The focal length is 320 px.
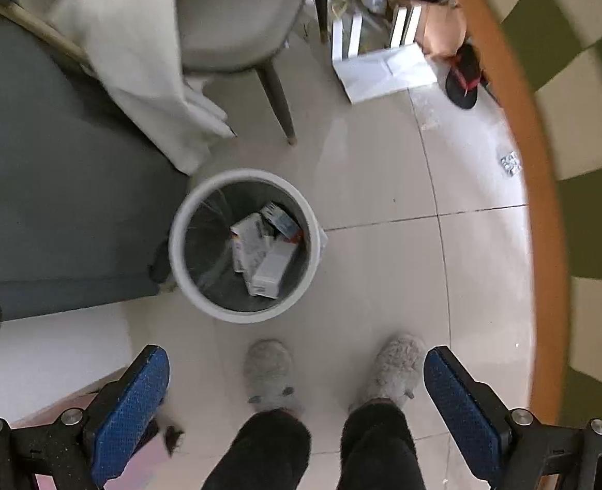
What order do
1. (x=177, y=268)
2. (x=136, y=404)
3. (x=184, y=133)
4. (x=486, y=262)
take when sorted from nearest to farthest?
1. (x=136, y=404)
2. (x=177, y=268)
3. (x=184, y=133)
4. (x=486, y=262)

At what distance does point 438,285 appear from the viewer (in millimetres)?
731

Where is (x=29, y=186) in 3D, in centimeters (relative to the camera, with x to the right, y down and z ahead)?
(-37.2, -8.6, 31.9)

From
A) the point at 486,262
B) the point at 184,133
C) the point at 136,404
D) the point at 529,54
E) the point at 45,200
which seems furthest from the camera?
the point at 486,262

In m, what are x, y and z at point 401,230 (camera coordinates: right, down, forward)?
(0.239, -0.036, 0.743)

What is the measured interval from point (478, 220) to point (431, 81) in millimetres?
389

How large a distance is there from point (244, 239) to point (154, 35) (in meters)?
0.370

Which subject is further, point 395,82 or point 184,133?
point 395,82

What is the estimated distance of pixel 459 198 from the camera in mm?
730

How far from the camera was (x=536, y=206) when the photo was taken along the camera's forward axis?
0.698 feet

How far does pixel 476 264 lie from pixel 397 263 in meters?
0.210

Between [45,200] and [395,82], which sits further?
[395,82]

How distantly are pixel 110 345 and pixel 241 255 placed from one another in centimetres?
41.5

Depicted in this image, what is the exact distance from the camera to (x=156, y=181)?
64.6 cm

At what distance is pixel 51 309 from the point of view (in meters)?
0.378

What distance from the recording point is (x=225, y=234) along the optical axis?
640mm

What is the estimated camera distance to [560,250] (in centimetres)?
19.3

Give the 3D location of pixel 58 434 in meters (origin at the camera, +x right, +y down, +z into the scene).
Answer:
(-0.061, 0.047, 0.052)

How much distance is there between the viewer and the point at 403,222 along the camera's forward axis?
74.3cm

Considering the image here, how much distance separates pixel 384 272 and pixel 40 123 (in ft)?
2.443

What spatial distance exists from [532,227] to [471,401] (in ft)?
0.711

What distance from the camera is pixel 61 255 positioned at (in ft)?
1.324

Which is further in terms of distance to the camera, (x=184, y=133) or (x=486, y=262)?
(x=486, y=262)
